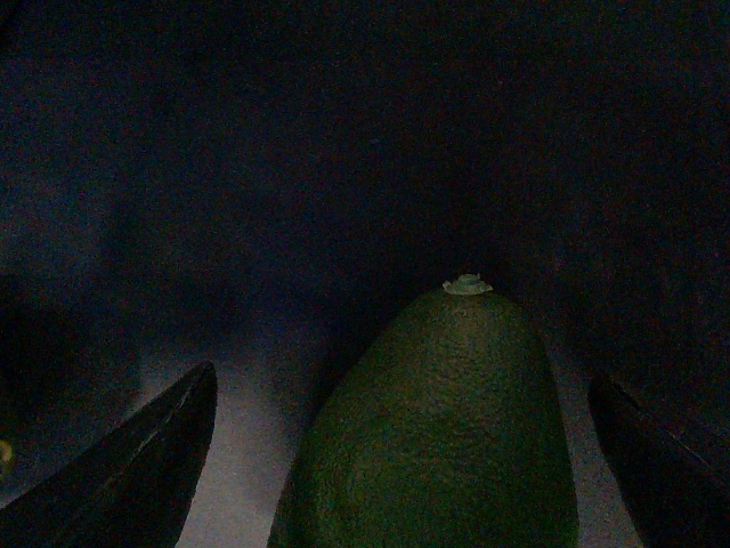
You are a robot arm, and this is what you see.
In 3D, how far are the fingertips from the pebbly green avocado at (439, 434)? Roughly is fine. -> about 1 inch
